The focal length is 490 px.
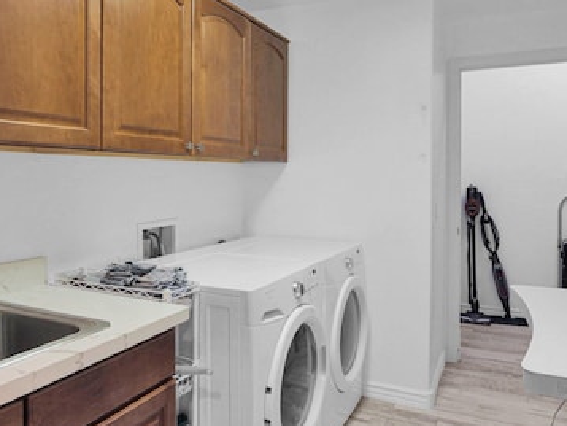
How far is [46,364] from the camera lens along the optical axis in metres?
0.97

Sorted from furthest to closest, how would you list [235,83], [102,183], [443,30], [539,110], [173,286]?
[539,110], [443,30], [235,83], [102,183], [173,286]

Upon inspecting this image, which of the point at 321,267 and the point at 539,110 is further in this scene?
the point at 539,110

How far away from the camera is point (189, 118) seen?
6.29 ft

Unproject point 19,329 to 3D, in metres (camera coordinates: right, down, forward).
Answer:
(-0.74, 0.33, 1.34)

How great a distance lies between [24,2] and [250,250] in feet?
5.31

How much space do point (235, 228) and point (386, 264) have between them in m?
0.93

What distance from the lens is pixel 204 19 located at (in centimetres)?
200

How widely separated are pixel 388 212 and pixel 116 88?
1832 mm

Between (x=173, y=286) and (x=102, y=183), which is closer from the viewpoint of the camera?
(x=173, y=286)

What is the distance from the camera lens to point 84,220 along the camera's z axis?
6.10 feet

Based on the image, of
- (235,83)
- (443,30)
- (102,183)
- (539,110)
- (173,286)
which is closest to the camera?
(173,286)

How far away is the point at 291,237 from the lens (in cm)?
308

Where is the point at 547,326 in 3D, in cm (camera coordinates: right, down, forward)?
(88, 37, 177)

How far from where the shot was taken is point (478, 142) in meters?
4.84

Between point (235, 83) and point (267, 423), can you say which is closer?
point (267, 423)

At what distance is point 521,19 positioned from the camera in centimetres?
320

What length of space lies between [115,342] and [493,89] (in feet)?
14.9

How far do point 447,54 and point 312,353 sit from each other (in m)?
2.30

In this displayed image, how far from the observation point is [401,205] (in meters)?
2.87

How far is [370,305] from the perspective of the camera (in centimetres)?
299

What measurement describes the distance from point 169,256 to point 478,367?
2413 millimetres

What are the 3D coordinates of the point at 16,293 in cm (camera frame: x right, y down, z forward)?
(-86, 26, 152)
